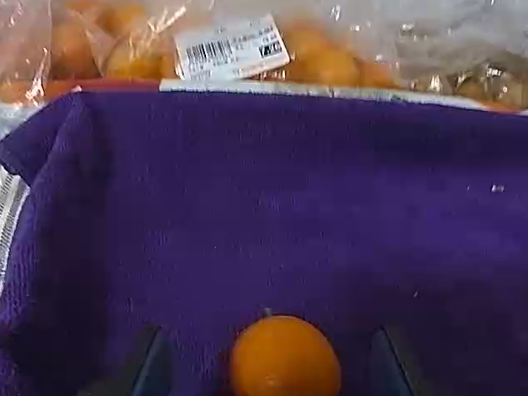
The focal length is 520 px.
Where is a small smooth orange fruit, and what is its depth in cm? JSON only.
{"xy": [281, 366], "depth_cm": 13.0}
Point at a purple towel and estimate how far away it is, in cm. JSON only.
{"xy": [520, 245], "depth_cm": 21.5}
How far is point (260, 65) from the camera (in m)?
0.268
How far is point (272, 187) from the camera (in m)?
0.220
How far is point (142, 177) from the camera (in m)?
0.206
